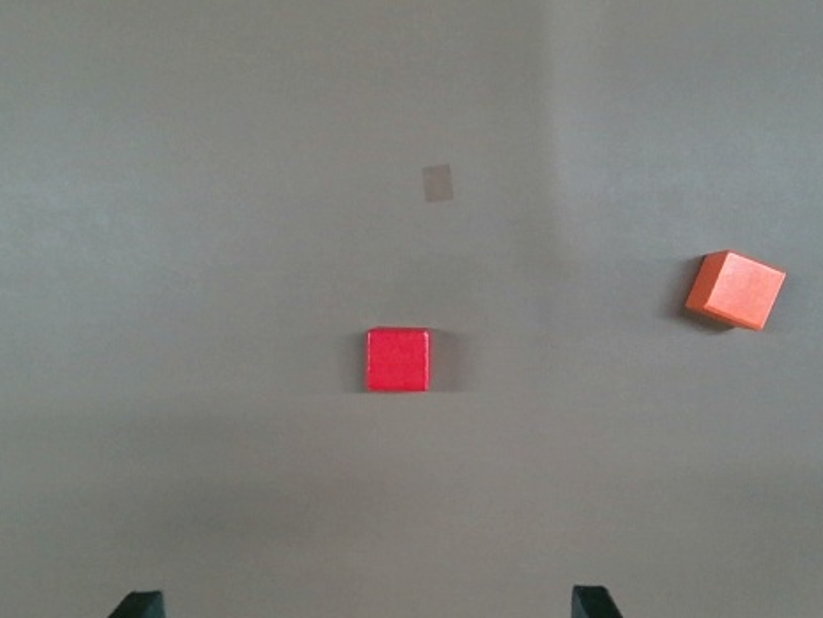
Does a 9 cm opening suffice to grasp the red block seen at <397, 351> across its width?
Yes
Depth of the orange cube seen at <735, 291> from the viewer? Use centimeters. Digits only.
53.4
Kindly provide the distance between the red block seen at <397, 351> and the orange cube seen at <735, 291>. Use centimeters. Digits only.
26.9
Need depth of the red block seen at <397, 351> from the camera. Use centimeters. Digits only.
55.1
